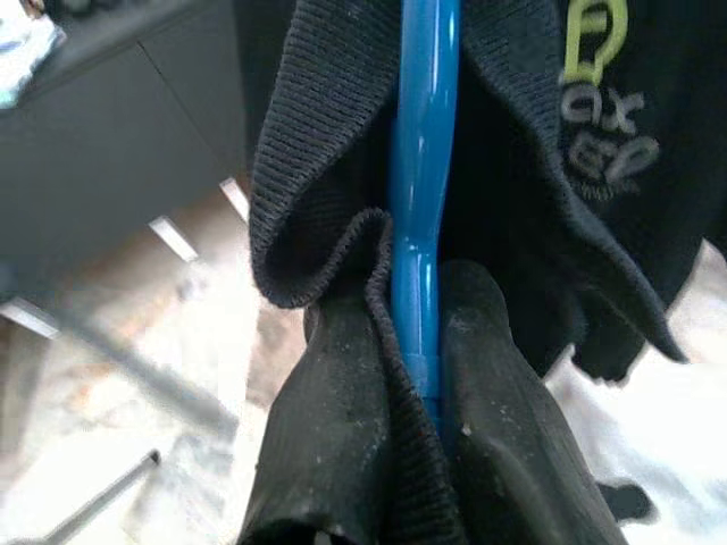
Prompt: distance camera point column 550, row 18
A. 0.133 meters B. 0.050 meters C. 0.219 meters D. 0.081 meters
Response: D.

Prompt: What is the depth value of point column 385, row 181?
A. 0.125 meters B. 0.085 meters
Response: B.

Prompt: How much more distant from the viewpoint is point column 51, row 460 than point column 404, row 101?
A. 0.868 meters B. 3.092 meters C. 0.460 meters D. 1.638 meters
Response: A.

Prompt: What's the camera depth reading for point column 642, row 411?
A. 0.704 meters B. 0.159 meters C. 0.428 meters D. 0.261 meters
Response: A.

